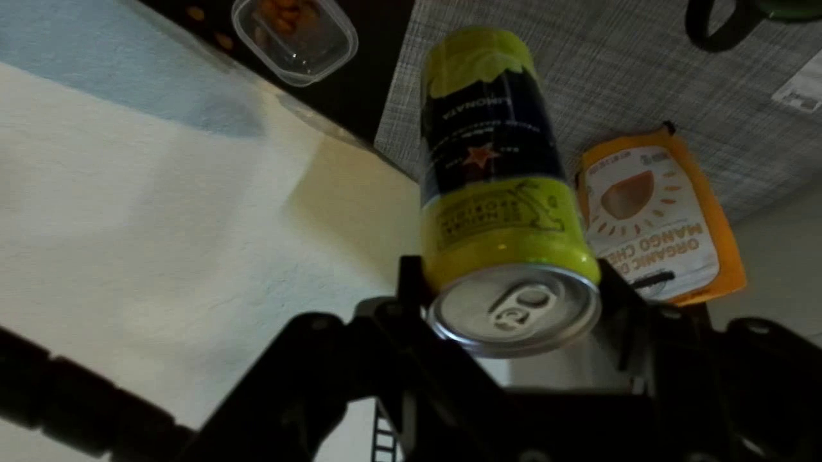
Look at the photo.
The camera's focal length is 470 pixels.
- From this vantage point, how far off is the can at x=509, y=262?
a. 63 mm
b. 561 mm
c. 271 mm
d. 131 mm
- d
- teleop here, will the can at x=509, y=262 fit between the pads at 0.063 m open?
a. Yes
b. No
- a
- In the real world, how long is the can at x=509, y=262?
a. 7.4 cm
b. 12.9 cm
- b
